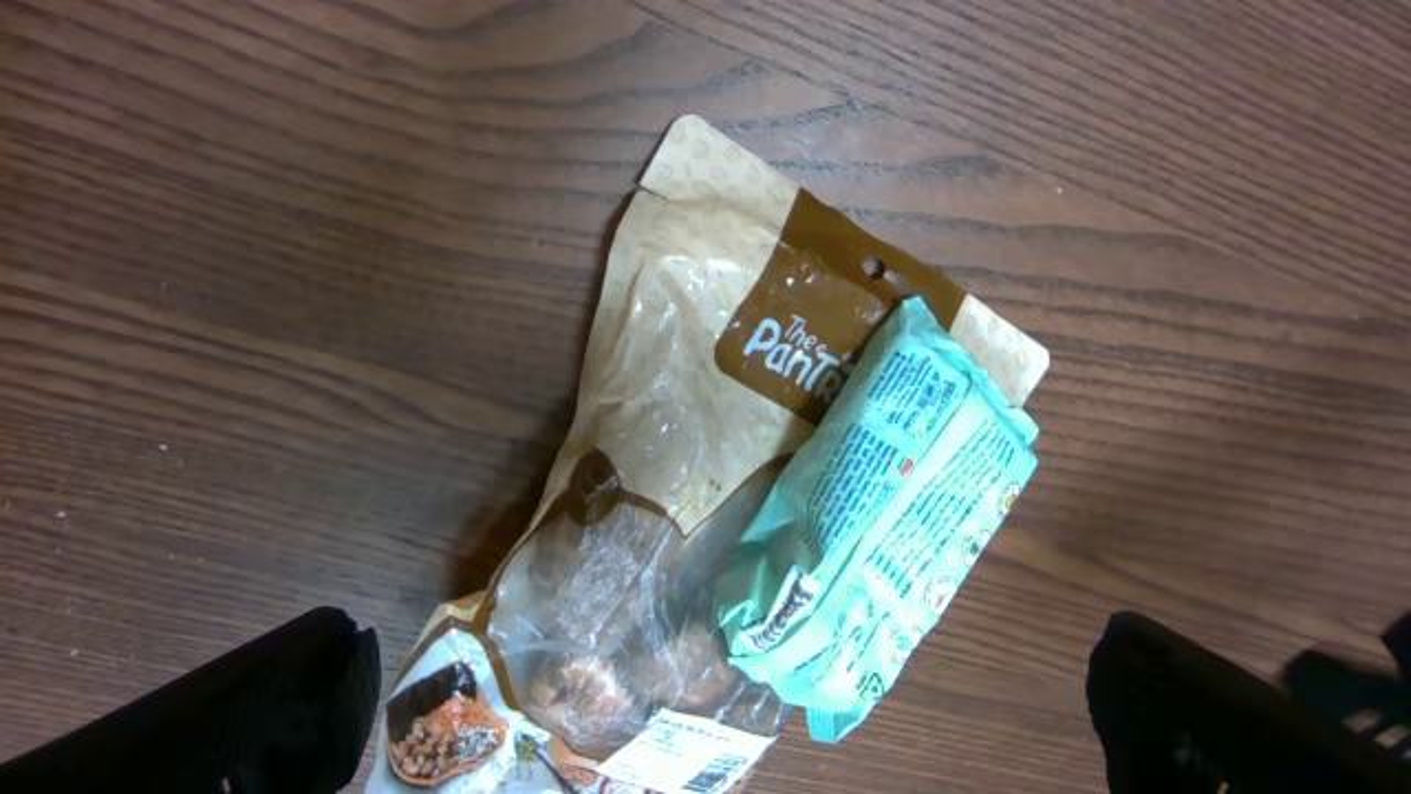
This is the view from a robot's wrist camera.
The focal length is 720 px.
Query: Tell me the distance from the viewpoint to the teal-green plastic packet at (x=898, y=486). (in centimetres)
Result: 21.4 cm.
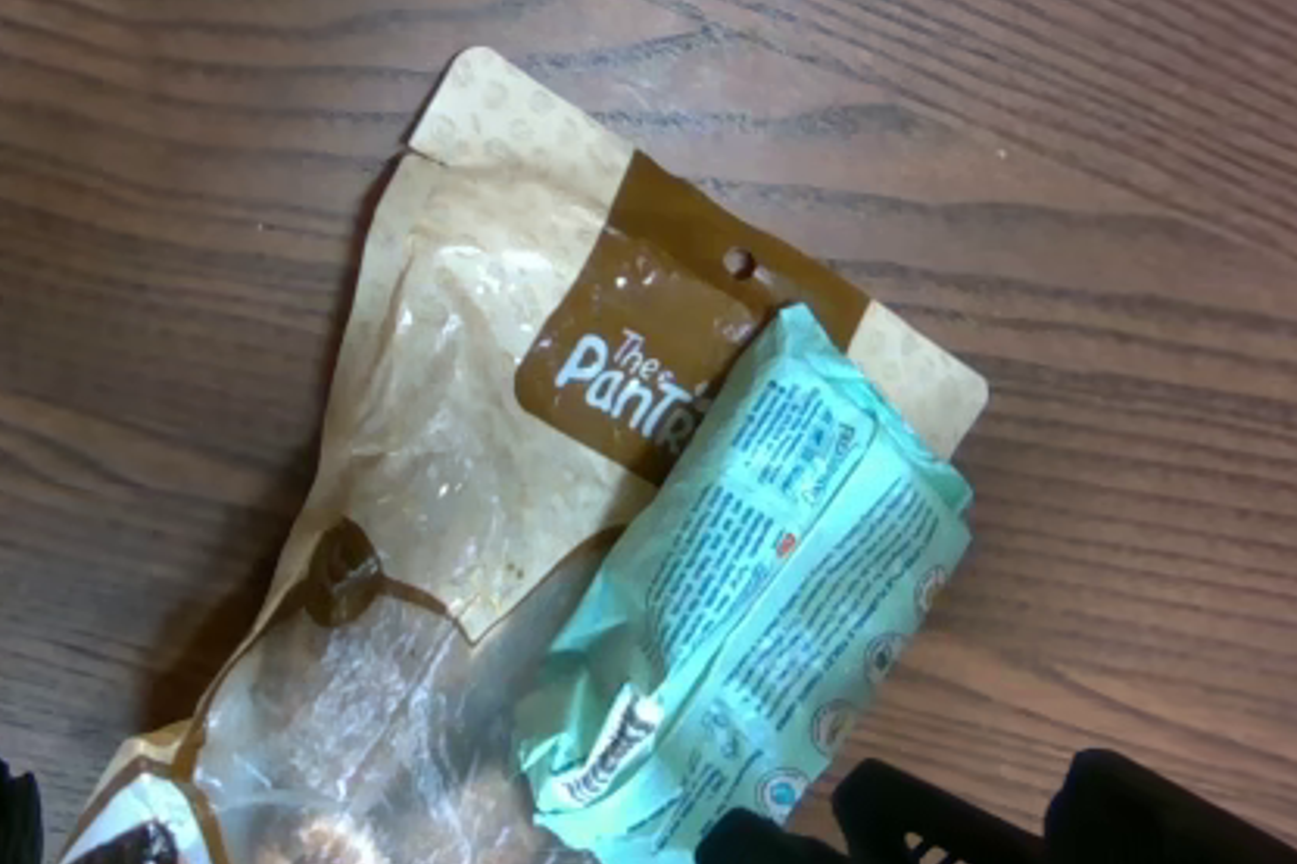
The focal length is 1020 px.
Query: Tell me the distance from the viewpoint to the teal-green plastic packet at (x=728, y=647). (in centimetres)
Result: 21.4 cm.
